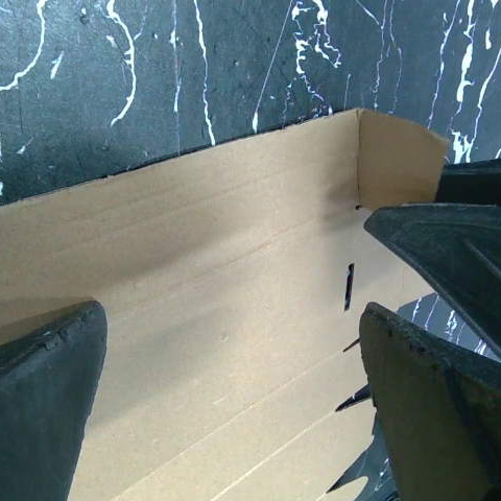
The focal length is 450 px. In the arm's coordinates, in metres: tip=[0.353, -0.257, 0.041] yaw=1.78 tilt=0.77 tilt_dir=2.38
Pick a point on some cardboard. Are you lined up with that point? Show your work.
Cardboard: pixel (213, 240)
Going straight down, the gripper lands at: (185, 276)
Offset right in the image ≈ 0.012 m
Offset up in the image ≈ 0.011 m
Image right, in the arm's axes = (cos(yaw), sin(yaw)) = (cos(1.78), sin(1.78)) = (-0.208, 0.978)
Image up, in the arm's axes = (-sin(yaw), cos(yaw)) = (-0.978, -0.208)
Move = offset right × image right + offset up × image up = 0.012 × (-0.208, 0.978) + 0.011 × (-0.978, -0.208) = (-0.013, 0.009) m
Target = tip + move = (0.353, -0.257) + (-0.013, 0.009) = (0.340, -0.248) m
Distance to move = √((-0.013)² + 0.009²) = 0.016 m
Lined up (within 0.02 m)? 0.016 < 0.02, so yes
